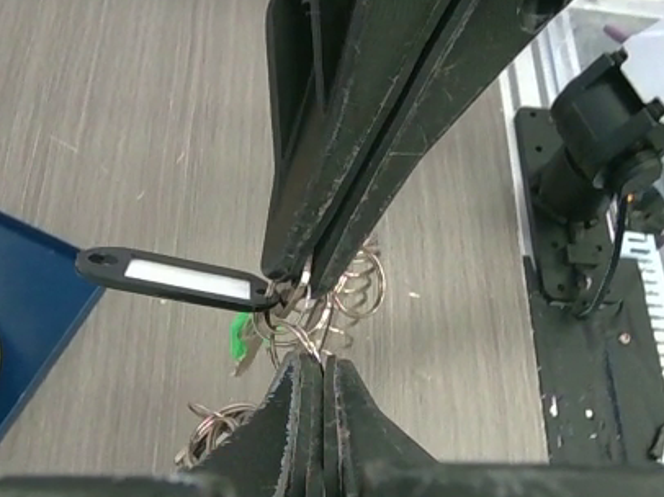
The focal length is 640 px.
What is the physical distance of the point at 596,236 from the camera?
0.55 metres

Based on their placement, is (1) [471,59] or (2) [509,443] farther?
(2) [509,443]

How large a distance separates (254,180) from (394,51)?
0.42m

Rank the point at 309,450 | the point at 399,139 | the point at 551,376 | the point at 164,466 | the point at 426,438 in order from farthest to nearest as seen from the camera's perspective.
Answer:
the point at 551,376 > the point at 426,438 > the point at 164,466 > the point at 399,139 > the point at 309,450

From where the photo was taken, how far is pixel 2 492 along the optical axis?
3.3cm

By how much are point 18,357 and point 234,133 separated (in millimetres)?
251

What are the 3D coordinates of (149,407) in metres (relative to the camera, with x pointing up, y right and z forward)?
(-0.111, -0.127, 0.441)

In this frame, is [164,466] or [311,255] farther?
[164,466]

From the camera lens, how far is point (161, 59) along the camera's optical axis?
0.59 m

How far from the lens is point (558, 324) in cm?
51.6

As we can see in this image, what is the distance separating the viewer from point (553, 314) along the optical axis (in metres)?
0.52

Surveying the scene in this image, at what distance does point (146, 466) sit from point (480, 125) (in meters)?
0.41

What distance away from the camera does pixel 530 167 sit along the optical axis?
22.77 inches

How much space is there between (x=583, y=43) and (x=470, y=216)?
10.55 inches

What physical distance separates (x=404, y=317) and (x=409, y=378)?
0.05 meters

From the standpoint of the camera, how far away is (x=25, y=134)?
21.00 inches

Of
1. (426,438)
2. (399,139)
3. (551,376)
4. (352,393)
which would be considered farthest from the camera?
(551,376)

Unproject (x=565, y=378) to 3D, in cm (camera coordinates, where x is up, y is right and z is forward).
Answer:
(-10.2, 18.2, 49.4)

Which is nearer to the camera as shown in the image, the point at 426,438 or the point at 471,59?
the point at 471,59

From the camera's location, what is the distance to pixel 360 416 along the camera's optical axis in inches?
3.99

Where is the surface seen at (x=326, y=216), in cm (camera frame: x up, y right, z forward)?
(0.7, -0.1, 14.3)

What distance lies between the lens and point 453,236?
0.55 m

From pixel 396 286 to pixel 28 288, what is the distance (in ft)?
0.91
